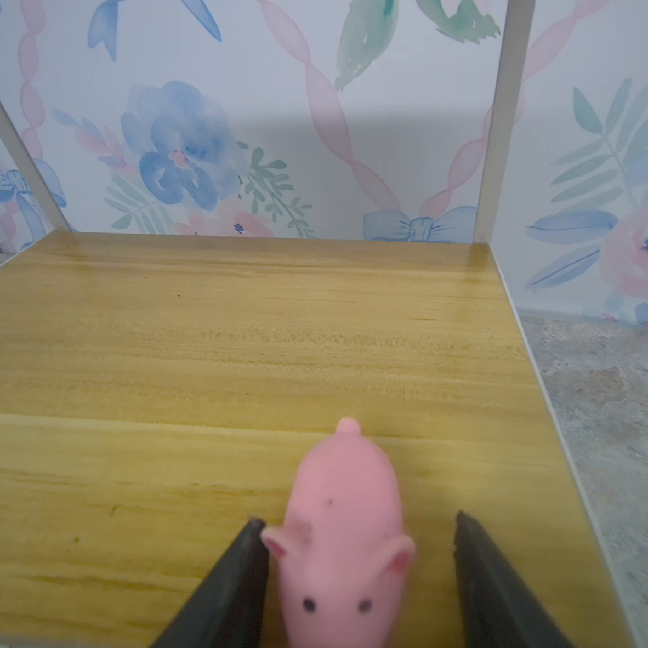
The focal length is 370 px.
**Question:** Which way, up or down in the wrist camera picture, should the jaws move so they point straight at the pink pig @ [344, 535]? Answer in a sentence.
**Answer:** In the gripper's camera frame, the direction toward the pink pig @ [344, 535] is up.

